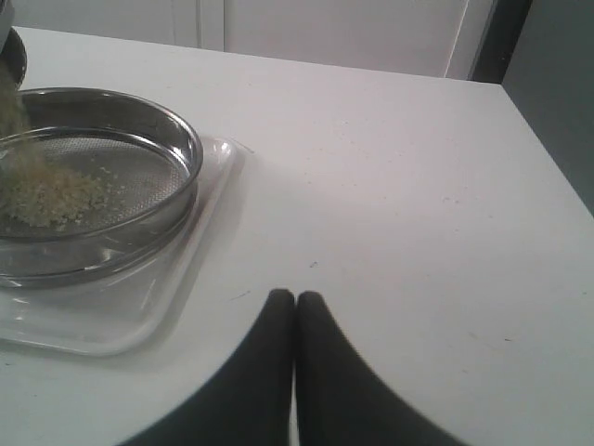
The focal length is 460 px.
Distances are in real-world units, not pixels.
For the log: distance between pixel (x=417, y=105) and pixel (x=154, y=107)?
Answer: Approximately 13.7 inches.
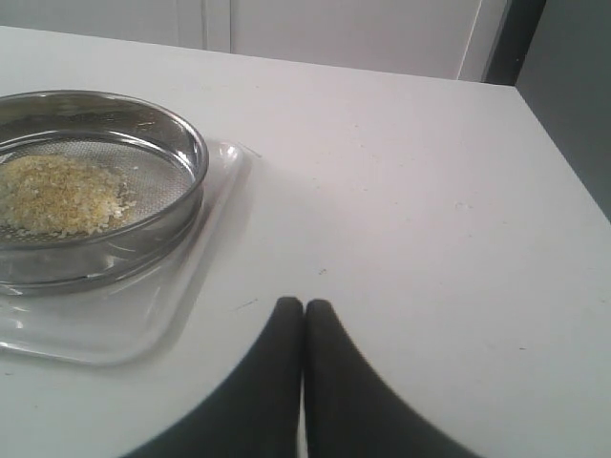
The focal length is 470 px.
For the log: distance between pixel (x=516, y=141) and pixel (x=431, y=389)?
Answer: Approximately 14.4 inches.
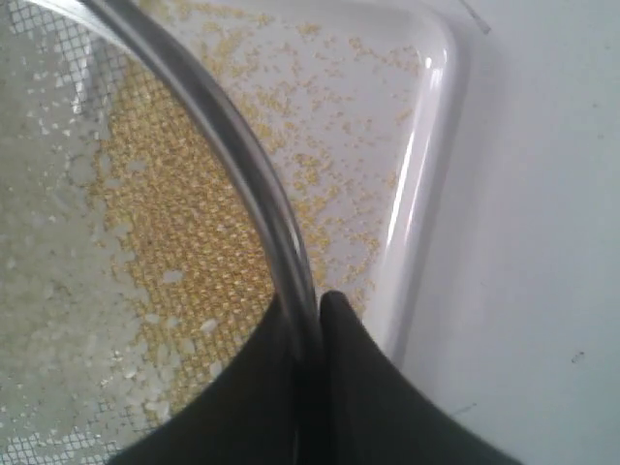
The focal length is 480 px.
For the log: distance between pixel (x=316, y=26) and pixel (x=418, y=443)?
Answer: Approximately 9.3 inches.
